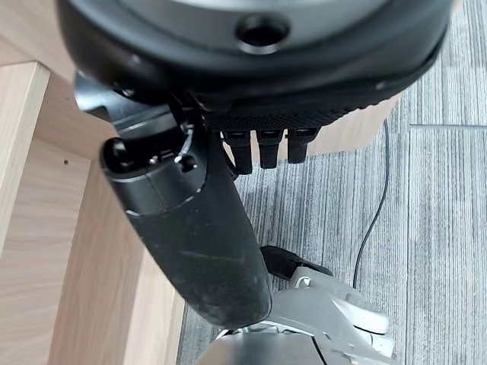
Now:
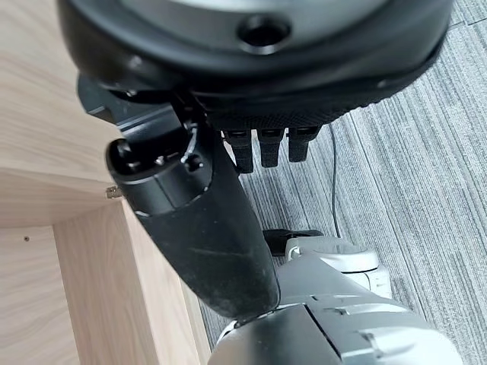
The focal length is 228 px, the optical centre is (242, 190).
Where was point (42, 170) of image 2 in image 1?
hidden
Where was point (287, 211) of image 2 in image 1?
[306, 238]
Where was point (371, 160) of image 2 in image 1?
[412, 225]
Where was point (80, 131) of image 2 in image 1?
hidden
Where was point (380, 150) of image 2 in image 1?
[426, 219]
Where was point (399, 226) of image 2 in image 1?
[413, 301]
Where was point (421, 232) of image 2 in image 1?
[433, 317]
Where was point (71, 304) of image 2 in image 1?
[76, 236]
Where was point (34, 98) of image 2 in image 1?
hidden
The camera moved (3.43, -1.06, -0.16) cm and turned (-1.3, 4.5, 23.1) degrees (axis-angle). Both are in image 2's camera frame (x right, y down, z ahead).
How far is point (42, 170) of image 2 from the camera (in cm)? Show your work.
In image 1: hidden, so can't triangulate
Depth ≈ 31.6 cm
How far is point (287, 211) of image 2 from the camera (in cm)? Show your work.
In image 1: (306, 238)
Lens distortion: small
Corrected for the turn = (306, 238) rotated by (1.3, -4.5, -23.1) degrees = (300, 207)
Disparity in x = 300 − 287 = 13 px
Pixels from centre = 300 − 242 = 58 px
Depth = (focal length × move right − pixels from centre × move ahead) ÷ disparity = (228 × 3.43 − 58 × (-0.16)) ÷ 13 = (782.04 − (-9.28)) ÷ 13 = 791.32 ÷ 13 = 60.9 cm
